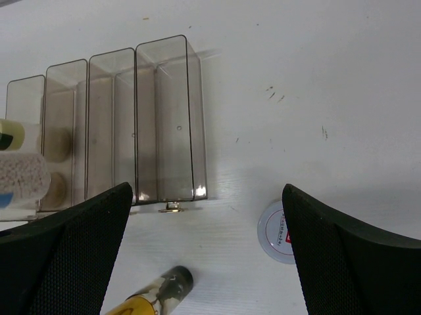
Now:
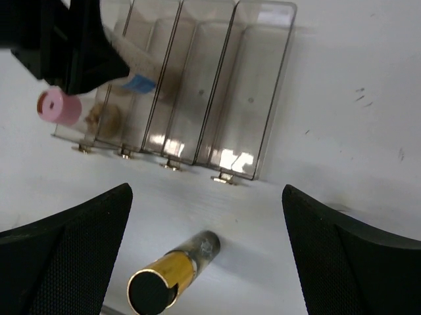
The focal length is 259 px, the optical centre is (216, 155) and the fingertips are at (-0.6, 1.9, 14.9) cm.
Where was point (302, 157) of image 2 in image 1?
[240, 163]
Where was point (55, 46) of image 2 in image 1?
out of view
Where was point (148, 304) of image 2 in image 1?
out of view
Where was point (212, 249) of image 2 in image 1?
[182, 284]
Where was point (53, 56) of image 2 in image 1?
out of view
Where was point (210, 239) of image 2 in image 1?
[177, 274]
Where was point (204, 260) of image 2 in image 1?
[171, 298]
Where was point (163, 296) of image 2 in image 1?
out of view
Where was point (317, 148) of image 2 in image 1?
[251, 151]
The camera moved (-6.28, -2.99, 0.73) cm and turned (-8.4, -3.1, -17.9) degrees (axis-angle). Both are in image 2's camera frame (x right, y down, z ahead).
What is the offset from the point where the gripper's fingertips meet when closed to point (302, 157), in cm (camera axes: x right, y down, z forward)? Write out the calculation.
Same point in image 1: (240, 163)
Lens distortion: small
Without the rotation = (240, 163) rotated by (8.4, 3.1, 17.9) degrees = (256, 135)
Shift in x = 256 − 302 = -46 px
Pixels from centre = 256 − 216 = 40 px
Depth = (focal length × move right − pixels from centre × move ahead) ÷ shift = (259 × (-6.28) − 40 × 0.73) ÷ (-46) = (-1626.52 − 29.2) ÷ (-46) = -1655.72 ÷ (-46) = 36.0 cm
Right of the camera = (x − centre x) × depth ÷ focal length = (302 − 216) × 36.0 ÷ 259 = 12.0 cm
Down from the camera = (y − centre y) × depth ÷ focal length = (157 − 155) × 36.0 ÷ 259 = 0.3 cm
Offset = (right, down, depth) − fingertips = (12.0, 0.3, 36.0) − (-0.6, 1.9, 14.9) = (12.6, -1.6, 21.1) cm
Would closing now pinch that exact spot? no
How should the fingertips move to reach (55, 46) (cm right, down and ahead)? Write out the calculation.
Same point in image 1: out of view, so can't triangulate
Estimated depth ≈ 21.5 cm
Right of the camera ≈ -13.5 cm
Down from the camera ≈ -9.2 cm
Offset = (right, down, depth) − fingertips = (-13.5, -9.2, 21.5) − (-0.6, 1.9, 14.9) = (-12.9, -11.1, 6.6) cm
Would closing now pinch that exact spot? no
